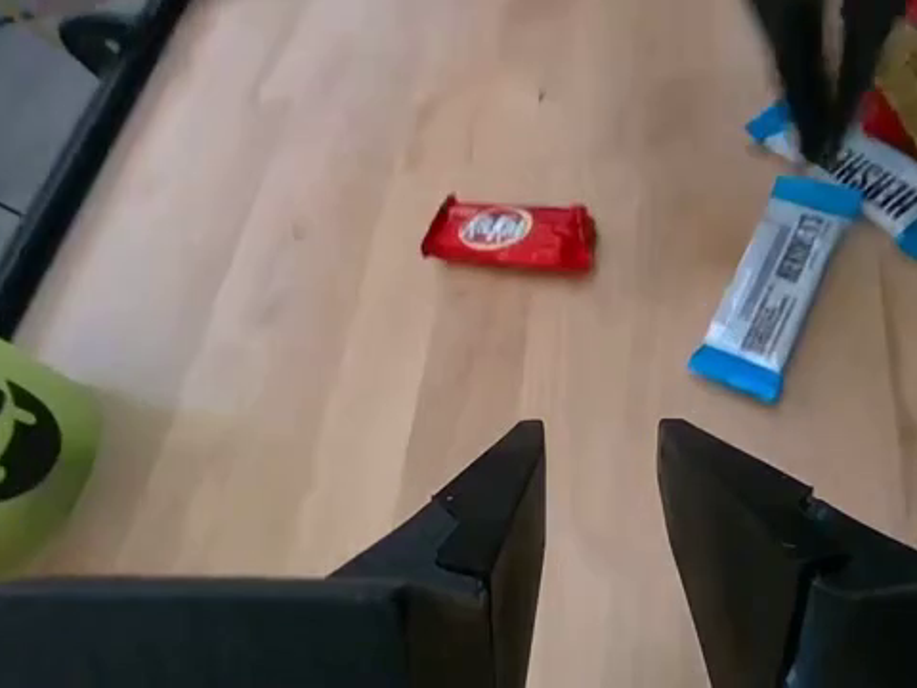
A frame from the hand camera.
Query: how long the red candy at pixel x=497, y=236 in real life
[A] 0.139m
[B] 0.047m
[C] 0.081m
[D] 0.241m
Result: [C]
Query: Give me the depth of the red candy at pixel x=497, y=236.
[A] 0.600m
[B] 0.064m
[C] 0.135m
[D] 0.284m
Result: [D]
